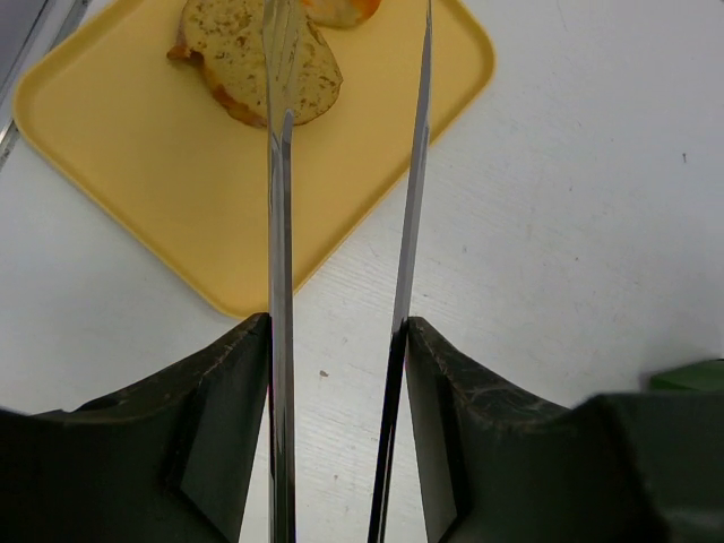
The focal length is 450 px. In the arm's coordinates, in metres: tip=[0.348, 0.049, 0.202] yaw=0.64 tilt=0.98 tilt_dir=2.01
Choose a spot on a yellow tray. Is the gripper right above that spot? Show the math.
Yellow tray: at (127, 121)
Spot straight below the gripper: (291, 316)
Gap right in the picture ≈ -0.104 m
Gap up in the picture ≈ 0.131 m
Picture right, in the arm's axes = (cos(yaw), sin(yaw)) = (cos(0.64), sin(0.64)) = (0.802, 0.597)
Picture up, in the arm's axes = (-sin(yaw), cos(yaw)) = (-0.597, 0.802)
Move = gap right · picture right + gap up · picture up = -0.104 · (0.802, 0.597) + 0.131 · (-0.597, 0.802) = (-0.162, 0.043) m
New position = tip + move = (0.348, 0.049) + (-0.162, 0.043) = (0.186, 0.092) m
Length of the move = √((-0.162)² + 0.043²) = 0.168 m
Lined up (within 0.02 m)? 0.168 ≥ 0.02, so no
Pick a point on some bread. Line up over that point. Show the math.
Bread: at (220, 31)
Spot straight below the gripper: (291, 316)
Gap right in the picture ≈ -0.044 m
Gap up in the picture ≈ 0.186 m
Picture right, in the arm's axes = (cos(yaw), sin(yaw)) = (cos(0.64), sin(0.64)) = (0.802, 0.597)
Picture up, in the arm's axes = (-sin(yaw), cos(yaw)) = (-0.597, 0.802)
Move = gap right · picture right + gap up · picture up = -0.044 · (0.802, 0.597) + 0.186 · (-0.597, 0.802) = (-0.146, 0.123) m
New position = tip + move = (0.348, 0.049) + (-0.146, 0.123) = (0.202, 0.172) m
Length of the move = √((-0.146)² + 0.123²) = 0.191 m
Lined up to begin with (within 0.02 m)? 0.191 ≥ 0.02, so no
